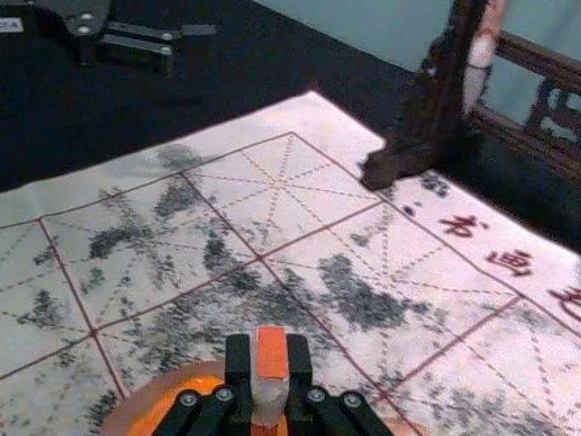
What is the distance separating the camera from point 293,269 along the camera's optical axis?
0.29 m

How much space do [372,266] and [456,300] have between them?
4.7cm

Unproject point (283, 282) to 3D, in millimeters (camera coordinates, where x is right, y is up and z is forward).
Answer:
(-4, -35, 285)

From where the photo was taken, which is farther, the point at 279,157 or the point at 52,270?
the point at 279,157

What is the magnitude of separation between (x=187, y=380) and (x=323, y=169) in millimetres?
191

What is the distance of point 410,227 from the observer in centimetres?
32.4

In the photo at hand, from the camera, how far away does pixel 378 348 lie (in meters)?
0.26

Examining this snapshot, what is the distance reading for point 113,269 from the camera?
0.28 metres

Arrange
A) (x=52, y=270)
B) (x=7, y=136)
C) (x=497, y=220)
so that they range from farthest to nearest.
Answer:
1. (x=7, y=136)
2. (x=497, y=220)
3. (x=52, y=270)

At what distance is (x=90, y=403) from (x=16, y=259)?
10.6 cm

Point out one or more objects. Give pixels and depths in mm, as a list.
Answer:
- small block (270, 373): 150 mm

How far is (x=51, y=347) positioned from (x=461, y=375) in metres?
0.19

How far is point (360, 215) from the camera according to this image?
12.98 inches

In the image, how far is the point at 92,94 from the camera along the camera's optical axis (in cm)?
43.0

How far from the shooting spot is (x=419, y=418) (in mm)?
231

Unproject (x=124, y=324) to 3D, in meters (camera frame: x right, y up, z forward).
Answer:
(-0.083, -0.053, 0.256)

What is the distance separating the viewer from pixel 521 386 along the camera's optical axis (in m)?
0.24

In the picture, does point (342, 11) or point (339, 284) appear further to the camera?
point (342, 11)
